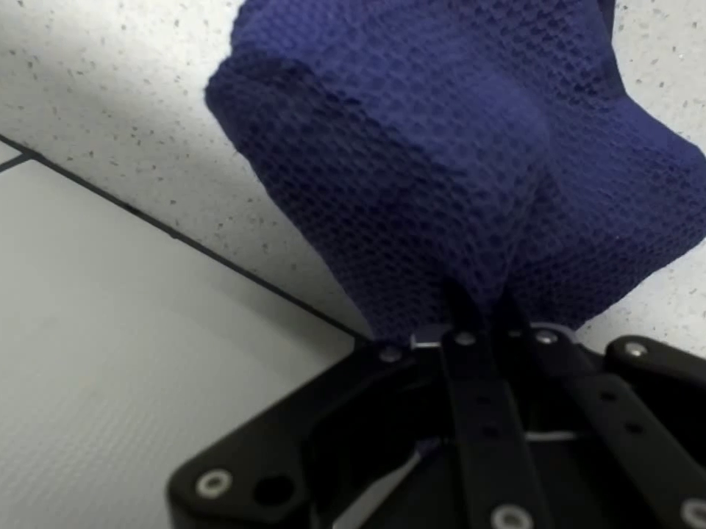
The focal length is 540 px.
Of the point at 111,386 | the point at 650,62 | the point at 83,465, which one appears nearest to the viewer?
the point at 83,465

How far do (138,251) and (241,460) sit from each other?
0.208 m

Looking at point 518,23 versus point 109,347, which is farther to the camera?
point 109,347

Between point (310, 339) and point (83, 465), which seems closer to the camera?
point (83, 465)

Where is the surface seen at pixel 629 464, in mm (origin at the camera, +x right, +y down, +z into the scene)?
(41, 29, 77)

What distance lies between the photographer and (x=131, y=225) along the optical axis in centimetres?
28.6

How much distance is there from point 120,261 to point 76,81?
90 millimetres

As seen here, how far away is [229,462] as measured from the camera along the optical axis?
0.089 meters

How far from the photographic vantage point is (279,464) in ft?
0.289

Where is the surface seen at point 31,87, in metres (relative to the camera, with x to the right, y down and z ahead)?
(-0.157, -0.087, 0.270)

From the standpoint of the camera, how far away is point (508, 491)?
7.2 cm

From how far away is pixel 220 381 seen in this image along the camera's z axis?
0.785 feet

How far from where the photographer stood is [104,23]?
25.2 cm

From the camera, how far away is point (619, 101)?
0.163 meters

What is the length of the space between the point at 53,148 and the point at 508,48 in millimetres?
238

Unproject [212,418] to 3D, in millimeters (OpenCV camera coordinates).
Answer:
(-57, 63, 222)

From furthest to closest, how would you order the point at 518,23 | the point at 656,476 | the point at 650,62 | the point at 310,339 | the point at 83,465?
1. the point at 310,339
2. the point at 650,62
3. the point at 83,465
4. the point at 518,23
5. the point at 656,476

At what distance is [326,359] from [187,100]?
0.150m

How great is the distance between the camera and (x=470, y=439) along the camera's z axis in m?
0.084

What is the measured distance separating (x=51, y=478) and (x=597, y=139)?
198mm

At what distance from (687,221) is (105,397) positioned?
207 millimetres

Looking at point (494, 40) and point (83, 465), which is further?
point (83, 465)

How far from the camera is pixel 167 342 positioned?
239 millimetres
